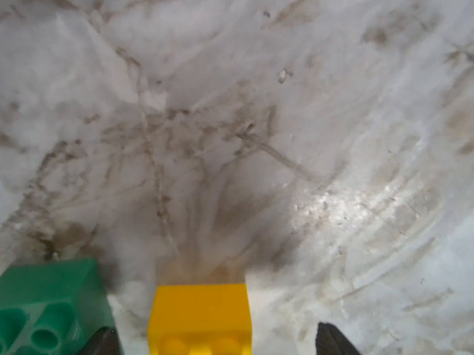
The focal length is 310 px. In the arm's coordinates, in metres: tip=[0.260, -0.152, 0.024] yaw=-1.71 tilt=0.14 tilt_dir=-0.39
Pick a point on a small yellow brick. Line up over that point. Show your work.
Small yellow brick: at (200, 316)
Spot straight below the gripper: (218, 341)
Gap right in the picture ≈ -0.005 m
Gap up in the picture ≈ 0.006 m
Picture right, in the arm's axes = (cos(yaw), sin(yaw)) = (cos(-1.71), sin(-1.71)) = (-0.139, -0.990)
Picture up, in the arm's axes = (-sin(yaw), cos(yaw)) = (0.990, -0.139)
Move = gap right * picture right + gap up * picture up = -0.005 * (-0.139, -0.990) + 0.006 * (0.990, -0.139) = (0.007, 0.004) m
Goal = tip + move = (0.260, -0.152) + (0.007, 0.004) = (0.267, -0.148) m
Distance to move = sqrt(0.007^2 + 0.004^2) = 0.008 m
Lined up before moving (within 0.02 m)? 0.008 < 0.02, so yes
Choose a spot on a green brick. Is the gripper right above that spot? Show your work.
Green brick: at (41, 310)
Spot straight below the gripper: (218, 341)
Gap right in the picture ≈ -0.050 m
Gap up in the picture ≈ 0.013 m
Picture right, in the arm's axes = (cos(yaw), sin(yaw)) = (cos(-1.71), sin(-1.71)) = (-0.139, -0.990)
Picture up, in the arm's axes = (-sin(yaw), cos(yaw)) = (0.990, -0.139)
Move = gap right * picture right + gap up * picture up = -0.050 * (-0.139, -0.990) + 0.013 * (0.990, -0.139) = (0.020, 0.048) m
Goal = tip + move = (0.260, -0.152) + (0.020, 0.048) = (0.280, -0.104) m
Distance to move = sqrt(0.020^2 + 0.048^2) = 0.052 m
Lined up (within 0.02 m)? 0.052 >= 0.02, so no
